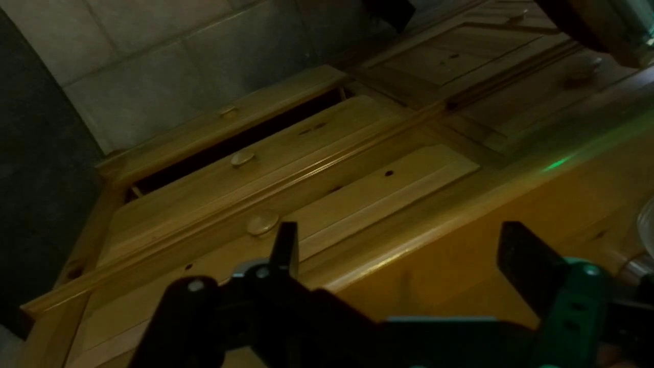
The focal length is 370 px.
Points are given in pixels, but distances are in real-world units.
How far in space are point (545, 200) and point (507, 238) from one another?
0.225 m

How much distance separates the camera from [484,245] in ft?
1.119

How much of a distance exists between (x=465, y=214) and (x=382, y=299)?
0.342ft

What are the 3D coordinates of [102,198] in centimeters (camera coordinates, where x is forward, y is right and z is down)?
(78.6, -47.2, 2.4)

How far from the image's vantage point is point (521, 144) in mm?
447

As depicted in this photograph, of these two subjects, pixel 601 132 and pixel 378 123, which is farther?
pixel 378 123

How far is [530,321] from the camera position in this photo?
415mm

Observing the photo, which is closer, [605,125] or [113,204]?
[605,125]

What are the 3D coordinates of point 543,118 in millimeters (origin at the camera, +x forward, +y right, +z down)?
(477, 274, -86)

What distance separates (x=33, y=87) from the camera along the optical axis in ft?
3.029

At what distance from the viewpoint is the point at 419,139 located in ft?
1.788

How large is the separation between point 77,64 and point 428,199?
94.8 centimetres

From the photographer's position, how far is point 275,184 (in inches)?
22.35

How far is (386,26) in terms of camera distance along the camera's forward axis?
1.075 meters

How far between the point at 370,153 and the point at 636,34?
12.92 inches

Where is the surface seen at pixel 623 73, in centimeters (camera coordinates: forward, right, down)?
(49.7, 39.1, -15.0)

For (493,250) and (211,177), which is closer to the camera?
(493,250)

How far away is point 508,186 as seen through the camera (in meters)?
0.332

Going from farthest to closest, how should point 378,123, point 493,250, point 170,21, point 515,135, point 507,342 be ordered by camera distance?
1. point 170,21
2. point 378,123
3. point 515,135
4. point 493,250
5. point 507,342

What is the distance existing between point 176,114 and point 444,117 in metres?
0.750

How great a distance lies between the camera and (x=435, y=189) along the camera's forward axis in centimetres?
43.3

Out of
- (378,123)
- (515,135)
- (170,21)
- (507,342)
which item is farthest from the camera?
(170,21)

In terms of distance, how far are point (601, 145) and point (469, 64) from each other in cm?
39.7
